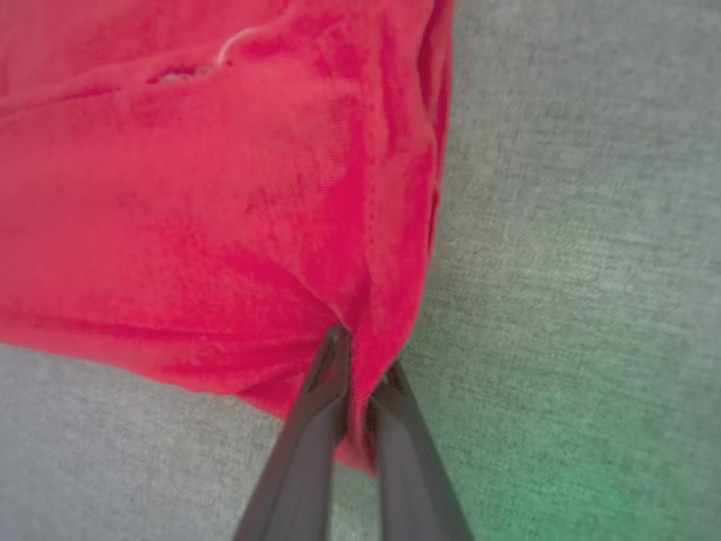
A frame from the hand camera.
What depth would a depth sensor at the camera report for point x=435, y=370?
Options: 9 cm | 6 cm
Answer:
9 cm
Where along the depth axis is point x=602, y=408, counting from the camera?
Options: 12 cm | 8 cm
Answer:
8 cm
How far into the scene is the garment at x=172, y=225, counting from the camera?
Options: 20 cm | 37 cm | 10 cm | 6 cm
Answer:
10 cm
Work out how far point x=240, y=453 is from the camera's viewpoint.
Options: 10 cm | 6 cm
Answer:
10 cm
How far apart, point to point, are the garment at x=172, y=225 and point x=41, y=209?
Options: 8 cm | 5 cm | 11 cm
Answer:
5 cm
In this picture, how far from the camera is point x=41, y=209?
Options: 6 cm | 12 cm
Answer:
12 cm
